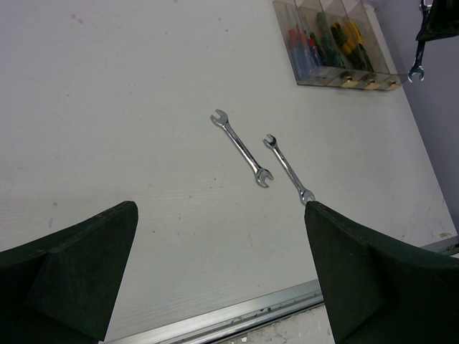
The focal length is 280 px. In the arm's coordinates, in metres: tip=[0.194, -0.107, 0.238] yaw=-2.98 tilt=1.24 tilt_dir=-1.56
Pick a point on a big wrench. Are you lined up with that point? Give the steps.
Big wrench: at (262, 173)
Spot straight below the gripper: (150, 244)
Offset right in the picture ≈ 0.169 m
Offset up in the picture ≈ 0.119 m
Picture right, in the arm's axes = (cos(yaw), sin(yaw)) = (cos(-2.98), sin(-2.98)) = (-0.987, -0.161)
Picture up, in the arm's axes = (-sin(yaw), cos(yaw)) = (0.161, -0.987)
Move = offset right * picture right + offset up * picture up = 0.169 * (-0.987, -0.161) + 0.119 * (0.161, -0.987) = (-0.148, -0.145) m
New position = tip + move = (0.194, -0.107) + (-0.148, -0.145) = (0.046, -0.252) m
Length of the move = sqrt((-0.148)^2 + (-0.145)^2) = 0.207 m
Lined up (within 0.02 m)? 0.207 >= 0.02, so no
